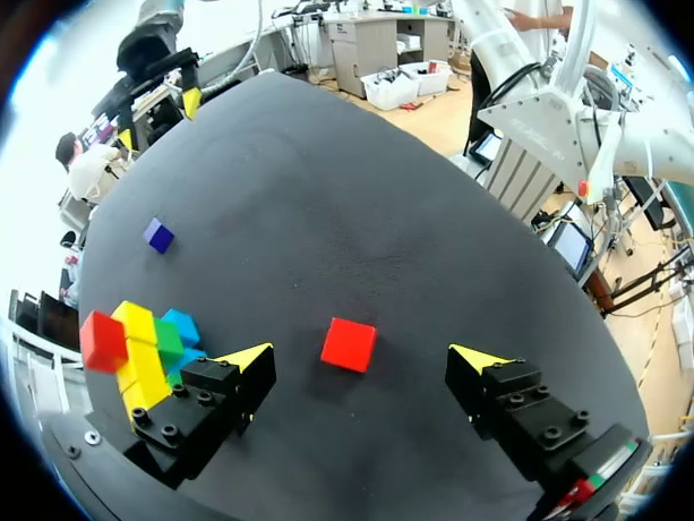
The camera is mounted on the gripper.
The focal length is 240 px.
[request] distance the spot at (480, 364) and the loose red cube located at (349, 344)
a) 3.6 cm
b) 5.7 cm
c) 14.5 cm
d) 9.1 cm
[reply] d) 9.1 cm
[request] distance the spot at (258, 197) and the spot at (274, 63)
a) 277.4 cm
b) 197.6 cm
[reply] a) 277.4 cm
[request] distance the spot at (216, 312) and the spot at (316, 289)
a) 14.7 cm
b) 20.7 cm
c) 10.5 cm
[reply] c) 10.5 cm
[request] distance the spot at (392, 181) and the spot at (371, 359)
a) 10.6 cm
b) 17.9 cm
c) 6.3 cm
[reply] b) 17.9 cm
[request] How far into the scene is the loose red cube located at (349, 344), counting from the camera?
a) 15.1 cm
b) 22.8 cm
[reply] a) 15.1 cm
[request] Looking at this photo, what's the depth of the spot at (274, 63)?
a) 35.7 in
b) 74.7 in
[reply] b) 74.7 in
